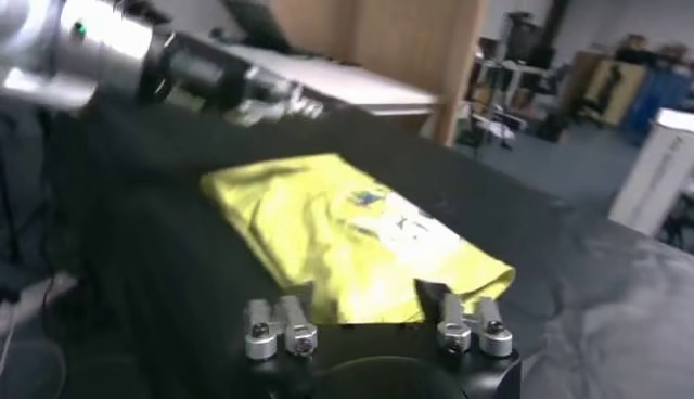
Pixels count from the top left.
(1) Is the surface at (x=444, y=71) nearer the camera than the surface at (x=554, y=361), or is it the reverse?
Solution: the surface at (x=554, y=361)
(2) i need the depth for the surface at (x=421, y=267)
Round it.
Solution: 29 centimeters
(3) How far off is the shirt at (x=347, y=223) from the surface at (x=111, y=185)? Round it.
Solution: 27 centimeters
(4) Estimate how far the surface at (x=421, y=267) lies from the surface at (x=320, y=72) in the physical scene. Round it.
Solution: 122 centimeters
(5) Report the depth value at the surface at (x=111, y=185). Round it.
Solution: 39 centimeters
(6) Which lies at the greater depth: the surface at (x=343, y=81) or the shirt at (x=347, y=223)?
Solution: the surface at (x=343, y=81)
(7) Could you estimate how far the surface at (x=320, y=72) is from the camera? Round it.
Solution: 137 centimeters
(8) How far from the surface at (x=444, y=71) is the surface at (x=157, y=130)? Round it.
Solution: 132 centimeters
